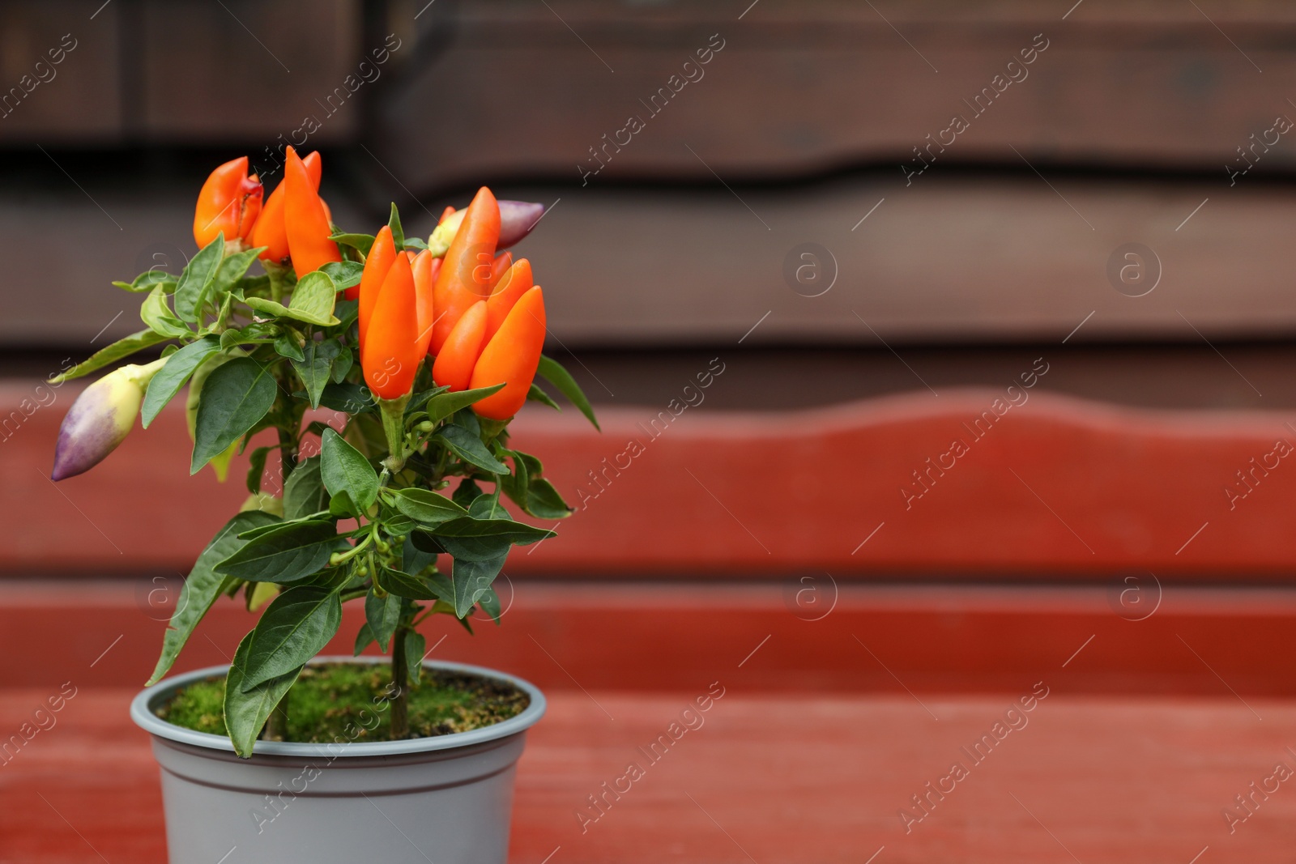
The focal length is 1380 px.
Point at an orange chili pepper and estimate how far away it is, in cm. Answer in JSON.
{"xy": [466, 266], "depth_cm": 39.4}
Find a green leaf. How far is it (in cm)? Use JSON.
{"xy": [202, 587], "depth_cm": 39.2}
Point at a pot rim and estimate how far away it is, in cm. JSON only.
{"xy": [337, 749], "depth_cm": 38.3}
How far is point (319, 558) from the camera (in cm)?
37.7
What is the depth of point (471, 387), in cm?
38.9
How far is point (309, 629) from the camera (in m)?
0.378
